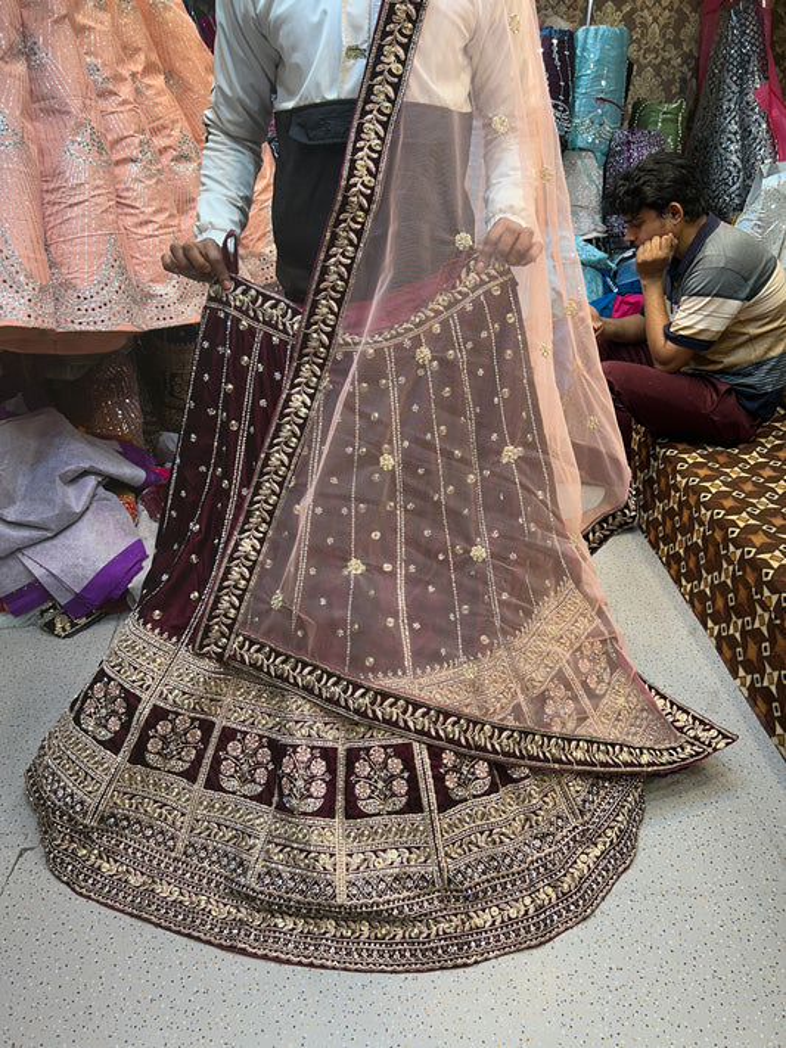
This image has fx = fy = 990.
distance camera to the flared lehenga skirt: 1.47 m
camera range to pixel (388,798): 1.47 m
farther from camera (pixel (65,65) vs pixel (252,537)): pixel (65,65)
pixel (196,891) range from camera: 1.46 m
